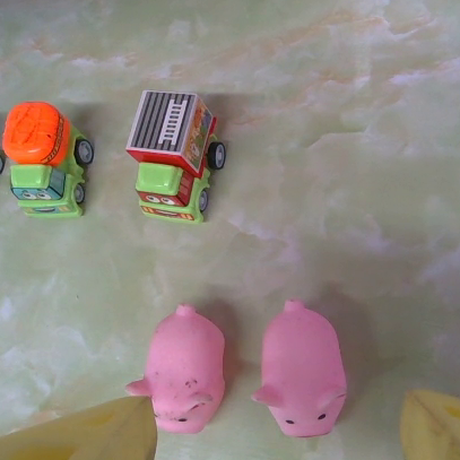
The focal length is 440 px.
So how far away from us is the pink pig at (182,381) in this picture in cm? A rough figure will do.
16cm
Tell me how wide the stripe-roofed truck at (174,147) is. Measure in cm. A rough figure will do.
4cm
